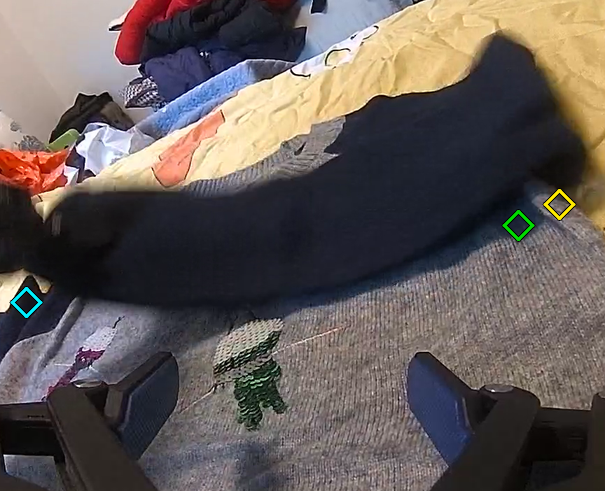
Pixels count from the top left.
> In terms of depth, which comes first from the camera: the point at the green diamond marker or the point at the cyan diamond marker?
point at the green diamond marker
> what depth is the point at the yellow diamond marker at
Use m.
0.160
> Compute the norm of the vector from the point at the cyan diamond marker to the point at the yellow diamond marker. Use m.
0.419
